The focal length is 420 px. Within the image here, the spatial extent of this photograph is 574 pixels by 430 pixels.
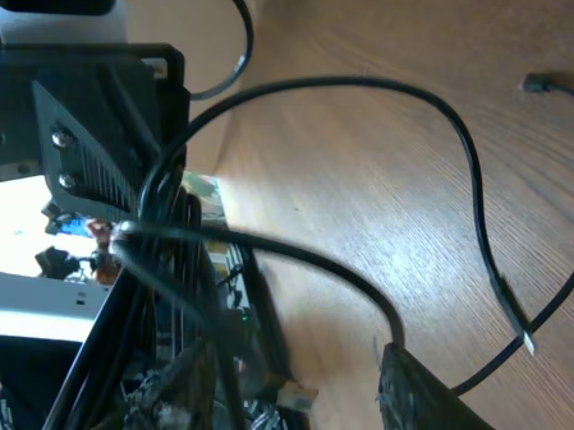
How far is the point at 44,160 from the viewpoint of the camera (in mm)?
189

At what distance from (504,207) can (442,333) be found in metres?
0.10

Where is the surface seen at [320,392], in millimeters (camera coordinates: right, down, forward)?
(34, 178, 417)

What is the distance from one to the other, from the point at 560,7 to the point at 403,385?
0.875ft

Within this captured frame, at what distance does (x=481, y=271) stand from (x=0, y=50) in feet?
0.91

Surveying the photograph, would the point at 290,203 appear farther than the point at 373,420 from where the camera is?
Yes

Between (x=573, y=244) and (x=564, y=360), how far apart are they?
5.9 cm

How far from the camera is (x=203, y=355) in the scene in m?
0.09

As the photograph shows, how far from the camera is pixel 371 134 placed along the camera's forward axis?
40.6cm

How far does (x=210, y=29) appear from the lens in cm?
83.7

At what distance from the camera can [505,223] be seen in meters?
0.25

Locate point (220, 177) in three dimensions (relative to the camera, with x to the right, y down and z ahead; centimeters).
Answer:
(-15.3, -8.6, 96.5)

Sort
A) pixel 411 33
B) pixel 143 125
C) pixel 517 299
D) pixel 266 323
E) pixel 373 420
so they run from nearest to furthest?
pixel 143 125, pixel 517 299, pixel 373 420, pixel 411 33, pixel 266 323

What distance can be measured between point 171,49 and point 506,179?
0.693 ft

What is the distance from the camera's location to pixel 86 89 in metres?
0.17

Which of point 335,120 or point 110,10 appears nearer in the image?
point 110,10

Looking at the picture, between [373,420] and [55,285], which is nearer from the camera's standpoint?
[373,420]

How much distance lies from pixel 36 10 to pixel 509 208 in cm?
26.2

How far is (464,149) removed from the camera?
29.0cm

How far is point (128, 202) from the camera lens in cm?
16.7

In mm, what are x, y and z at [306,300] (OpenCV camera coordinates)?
(22, 98, 478)

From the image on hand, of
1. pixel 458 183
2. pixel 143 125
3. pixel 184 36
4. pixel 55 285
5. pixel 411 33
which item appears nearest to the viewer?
pixel 143 125

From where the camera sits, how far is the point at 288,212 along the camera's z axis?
1.862 feet
